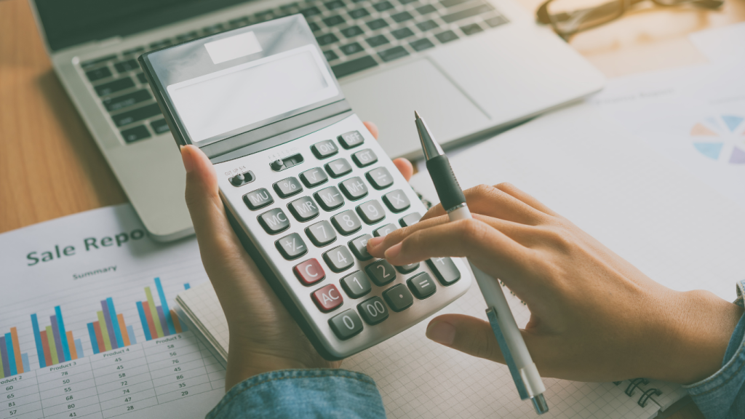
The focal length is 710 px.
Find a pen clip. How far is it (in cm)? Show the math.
Location: (506, 353)
Opposite edges: (488, 308), (525, 398)
Size in pixels = √((525 - 488)² + (398 - 308)²) = 97 px
Physical size ≈ 4.1 cm
Distance = focal length × physical size / size in pixels = 710 × 4.1 / 97 = 30.0 cm
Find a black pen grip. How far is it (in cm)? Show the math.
Location: (444, 182)
Opposite edges: (434, 157), (455, 206)
Size in pixels = √((455 - 434)² + (206 - 157)²) = 53 px
Physical size ≈ 2.4 cm
Distance = focal length × physical size / size in pixels = 710 × 2.4 / 53 = 32.2 cm
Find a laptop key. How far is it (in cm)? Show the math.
Location: (136, 115)
Opposite edges: (114, 121), (159, 108)
Size in pixels = √((159 - 114)² + (121 - 108)²) = 47 px
Physical size ≈ 3.0 cm
Distance = focal length × physical size / size in pixels = 710 × 3.0 / 47 = 45.3 cm
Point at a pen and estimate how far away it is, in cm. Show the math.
Location: (484, 281)
Opposite edges: (414, 111), (541, 413)
Size in pixels = √((541 - 414)² + (413 - 111)²) = 328 px
Physical size ≈ 13.8 cm
Distance = focal length × physical size / size in pixels = 710 × 13.8 / 328 = 29.9 cm
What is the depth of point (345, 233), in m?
0.348
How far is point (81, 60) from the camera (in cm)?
48.5
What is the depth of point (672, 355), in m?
0.312
